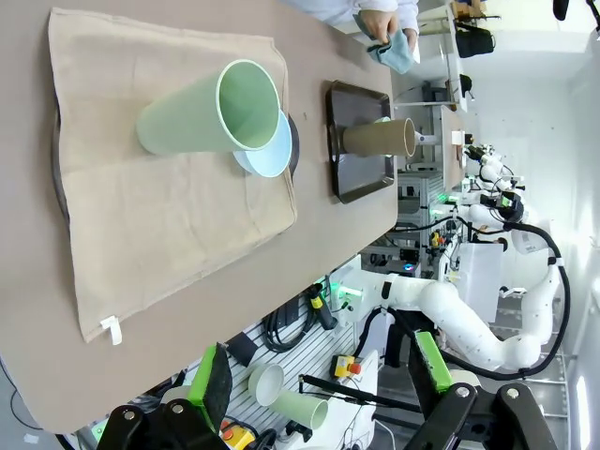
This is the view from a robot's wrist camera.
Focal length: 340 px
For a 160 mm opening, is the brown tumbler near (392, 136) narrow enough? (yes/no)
Yes.

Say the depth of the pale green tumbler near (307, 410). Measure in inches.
30.6 in.

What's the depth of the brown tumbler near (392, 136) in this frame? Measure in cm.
71.0 cm.

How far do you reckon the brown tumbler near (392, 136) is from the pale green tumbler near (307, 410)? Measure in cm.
68.8 cm.

